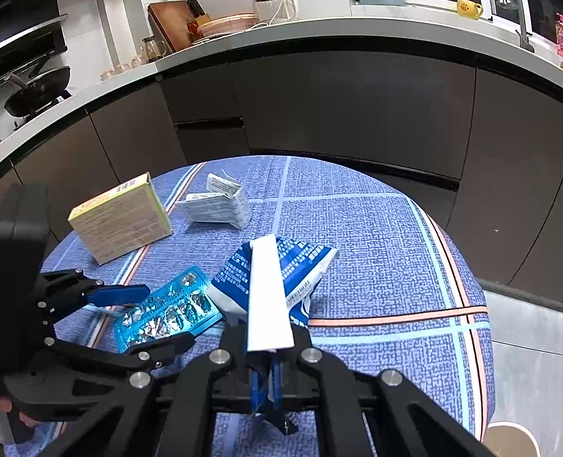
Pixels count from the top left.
<question>Give the depth of the point at (131,114) relative to the camera. Answer in centimetres. Digits only.</question>
<answer>75.0</answer>
<question>Give the depth of the point at (270,167) relative to the camera. Answer in centimetres. Digits only.</question>
<answer>36.2</answer>
<question>Give the depth of the point at (233,338) relative to the camera. Answer in centimetres. Digits only.</question>
<answer>8.9</answer>
<question>Give the depth of the point at (416,308) relative to the camera. Answer in centimetres. Digits only.</question>
<answer>16.6</answer>
